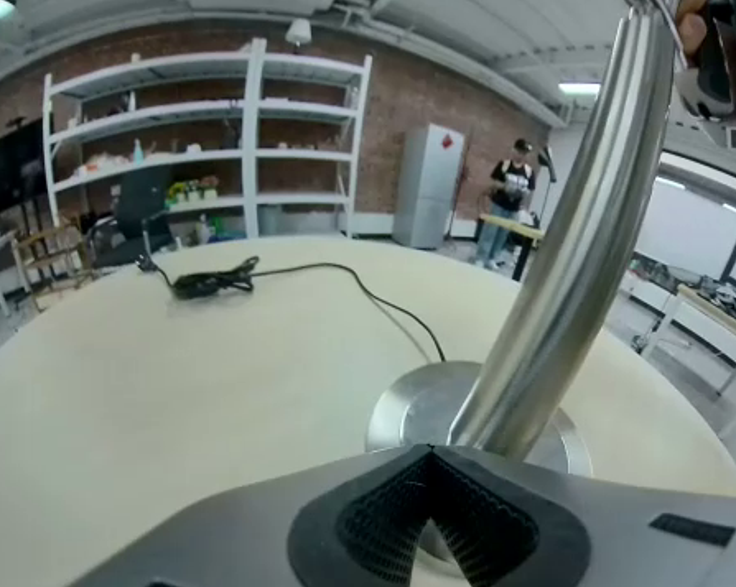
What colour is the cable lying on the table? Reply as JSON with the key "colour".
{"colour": "black"}

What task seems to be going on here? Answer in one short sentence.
A gripper seems to be reaching for or handling a metal object with a round base on a table.

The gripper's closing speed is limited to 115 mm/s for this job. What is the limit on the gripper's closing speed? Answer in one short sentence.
The gripper's closing speed is limited to 115 mm/s.

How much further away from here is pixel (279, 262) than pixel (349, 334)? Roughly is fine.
Approx. 175 mm

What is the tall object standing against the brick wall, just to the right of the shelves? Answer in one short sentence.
It looks like a refrigerator.

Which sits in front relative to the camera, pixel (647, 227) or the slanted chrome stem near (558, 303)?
The slanted chrome stem near (558, 303)

